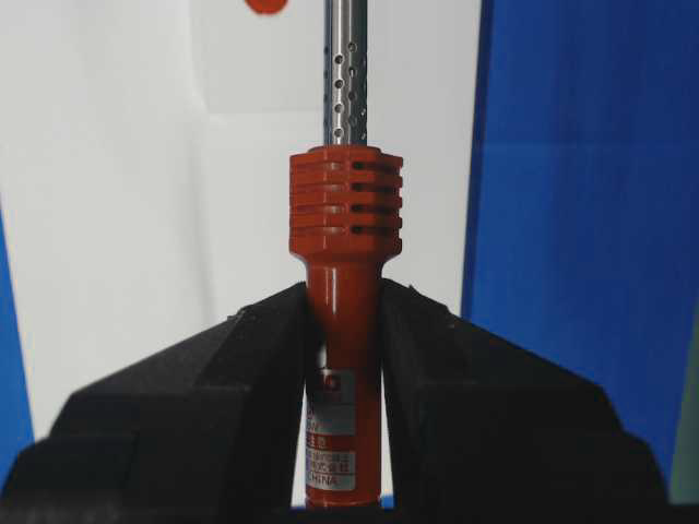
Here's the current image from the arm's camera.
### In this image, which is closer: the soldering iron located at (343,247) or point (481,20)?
It looks like the soldering iron located at (343,247) is nearer.

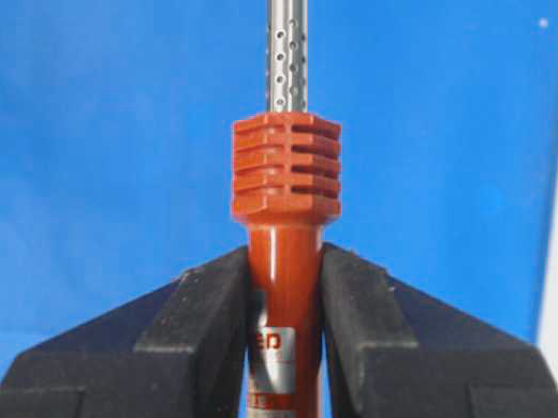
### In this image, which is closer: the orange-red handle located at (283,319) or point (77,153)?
It looks like the orange-red handle located at (283,319) is nearer.

